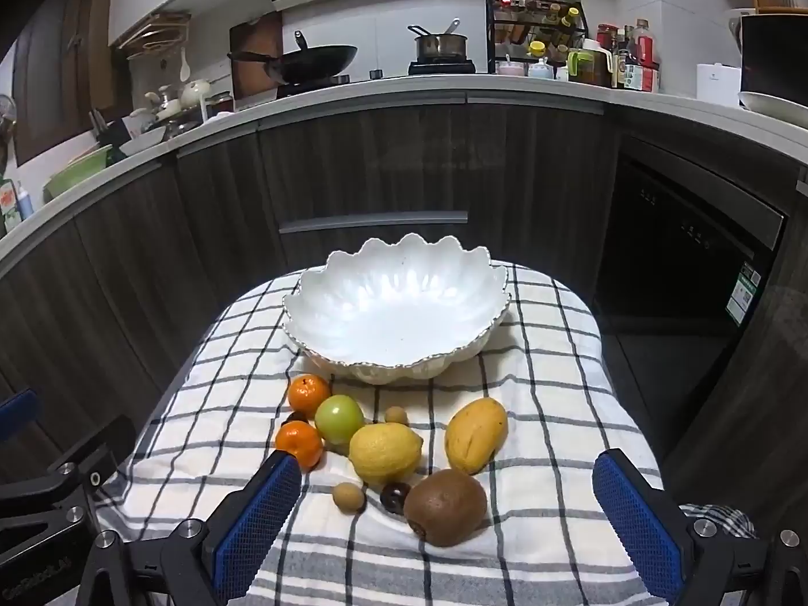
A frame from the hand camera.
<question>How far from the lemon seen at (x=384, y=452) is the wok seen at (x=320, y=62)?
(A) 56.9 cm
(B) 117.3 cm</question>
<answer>B</answer>
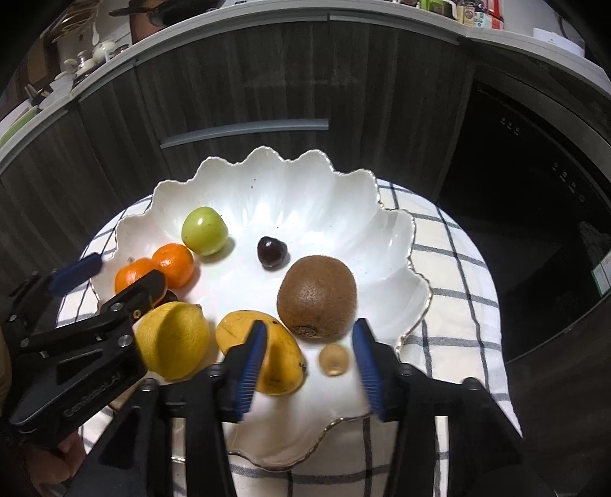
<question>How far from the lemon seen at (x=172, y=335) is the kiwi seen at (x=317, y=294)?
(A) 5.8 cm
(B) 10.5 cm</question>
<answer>B</answer>
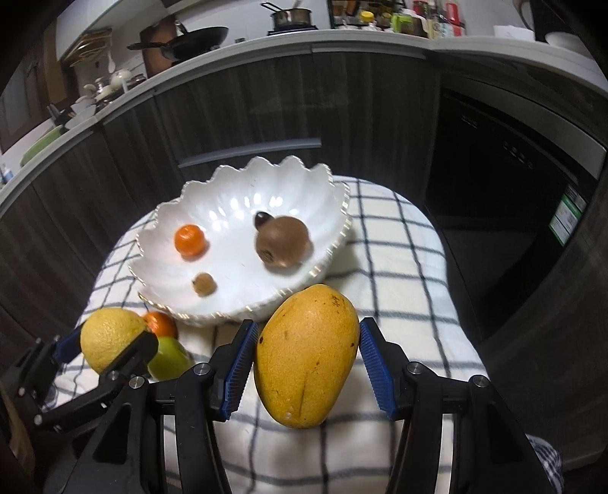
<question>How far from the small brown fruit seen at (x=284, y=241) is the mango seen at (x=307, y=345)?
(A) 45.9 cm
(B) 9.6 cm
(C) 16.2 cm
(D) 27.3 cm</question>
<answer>C</answer>
